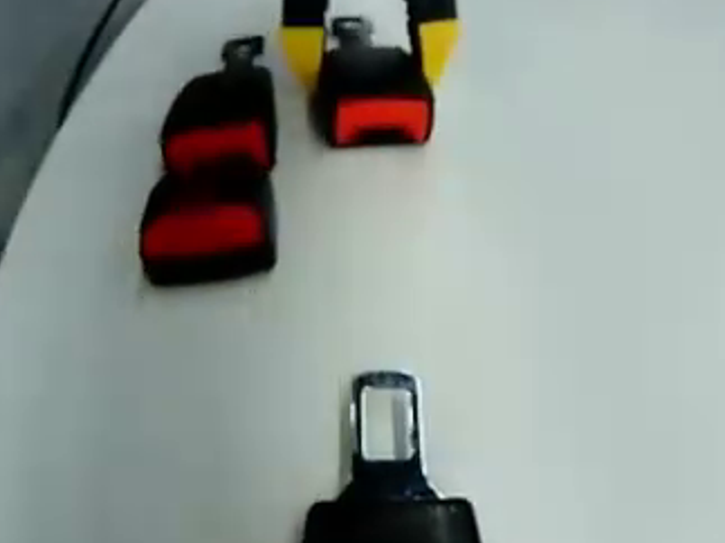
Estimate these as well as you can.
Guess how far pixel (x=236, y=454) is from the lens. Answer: 143mm
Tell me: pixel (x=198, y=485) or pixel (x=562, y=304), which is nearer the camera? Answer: Pixel (x=198, y=485)
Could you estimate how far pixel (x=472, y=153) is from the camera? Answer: 232mm
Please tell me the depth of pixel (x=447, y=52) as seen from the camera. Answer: 227mm
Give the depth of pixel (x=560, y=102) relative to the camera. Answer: 273mm
